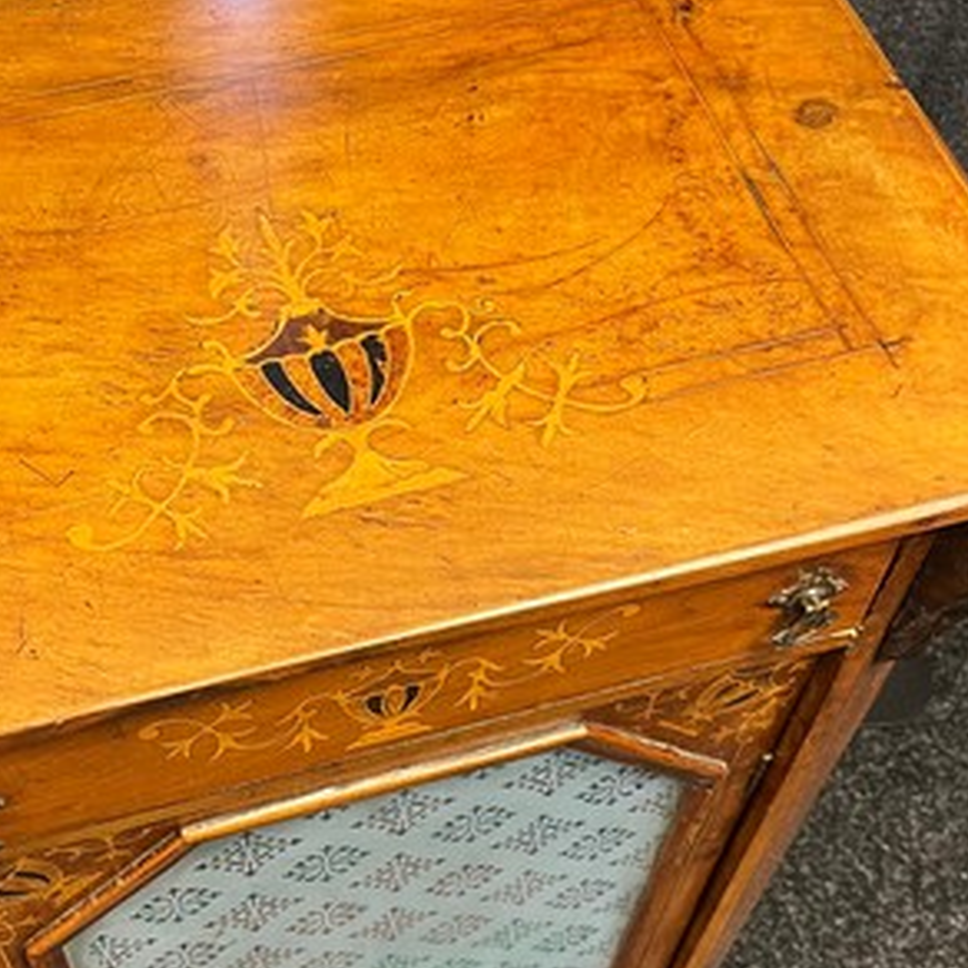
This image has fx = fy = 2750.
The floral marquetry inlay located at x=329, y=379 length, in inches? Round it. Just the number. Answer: 10
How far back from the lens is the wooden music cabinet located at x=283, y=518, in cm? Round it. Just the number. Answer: 110
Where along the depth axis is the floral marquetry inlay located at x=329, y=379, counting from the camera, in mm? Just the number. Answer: 1132
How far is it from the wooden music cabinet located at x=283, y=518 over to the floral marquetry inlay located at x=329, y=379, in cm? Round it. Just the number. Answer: 7
